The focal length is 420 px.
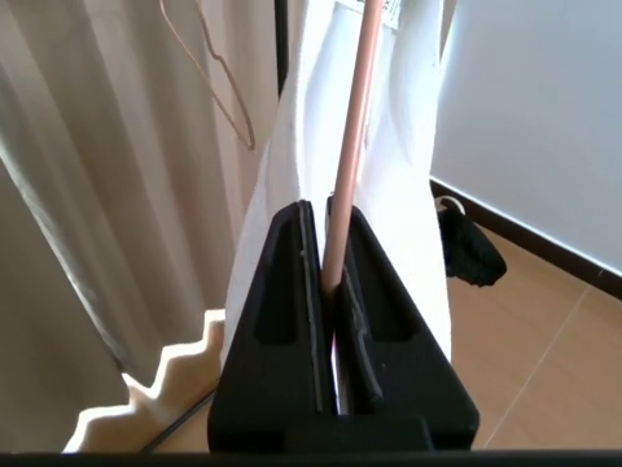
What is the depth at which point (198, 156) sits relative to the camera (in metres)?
0.999

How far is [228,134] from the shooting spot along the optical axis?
3.337ft

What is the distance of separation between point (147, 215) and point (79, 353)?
1.332 ft

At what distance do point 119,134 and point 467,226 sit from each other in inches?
37.83

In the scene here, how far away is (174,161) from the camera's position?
989 mm

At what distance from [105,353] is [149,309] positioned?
0.535 ft

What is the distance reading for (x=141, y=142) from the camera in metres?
0.865

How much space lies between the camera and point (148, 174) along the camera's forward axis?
0.917m

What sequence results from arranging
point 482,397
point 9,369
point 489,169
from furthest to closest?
point 489,169
point 482,397
point 9,369

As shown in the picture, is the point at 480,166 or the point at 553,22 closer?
the point at 553,22

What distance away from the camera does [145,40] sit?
774 millimetres

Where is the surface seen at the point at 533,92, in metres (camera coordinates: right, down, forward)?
(0.741, -0.472, 1.457)

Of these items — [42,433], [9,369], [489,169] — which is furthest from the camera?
[489,169]

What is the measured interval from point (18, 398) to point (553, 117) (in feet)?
5.744

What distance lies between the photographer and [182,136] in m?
0.951

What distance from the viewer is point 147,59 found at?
0.797 m

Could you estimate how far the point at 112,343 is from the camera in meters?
1.078

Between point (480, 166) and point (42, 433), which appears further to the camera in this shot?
point (480, 166)

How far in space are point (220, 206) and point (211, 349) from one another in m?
0.535

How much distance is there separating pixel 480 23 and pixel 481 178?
0.576m

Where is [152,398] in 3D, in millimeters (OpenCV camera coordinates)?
(-486, 506, 1270)

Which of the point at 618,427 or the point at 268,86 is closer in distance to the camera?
the point at 268,86

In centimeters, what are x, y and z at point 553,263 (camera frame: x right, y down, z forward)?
(93.3, 11.6, 168.3)
